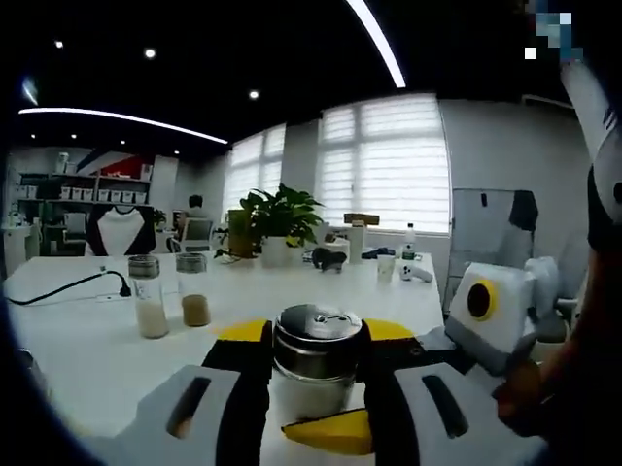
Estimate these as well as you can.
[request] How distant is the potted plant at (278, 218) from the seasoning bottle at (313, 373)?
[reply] I'd say 80.0 cm.
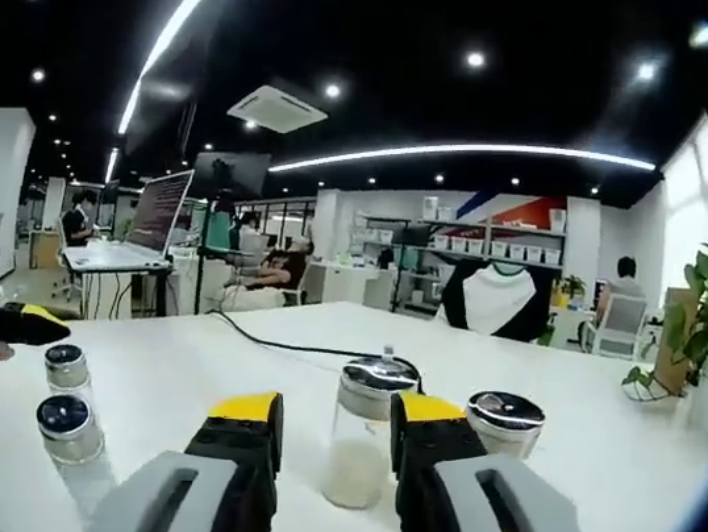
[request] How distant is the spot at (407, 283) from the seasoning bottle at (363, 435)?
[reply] I'd say 504.4 cm.
